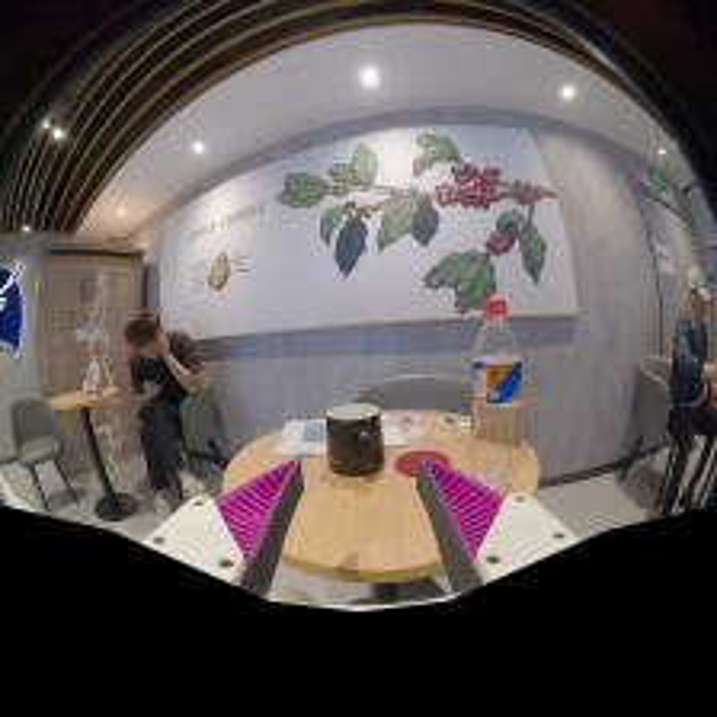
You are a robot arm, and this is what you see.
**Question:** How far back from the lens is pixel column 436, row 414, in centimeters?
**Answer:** 68.3 cm

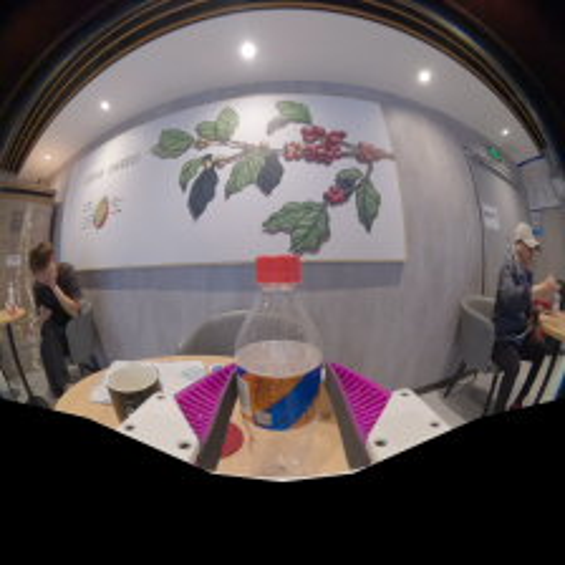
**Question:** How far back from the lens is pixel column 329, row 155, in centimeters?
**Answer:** 115.7 cm

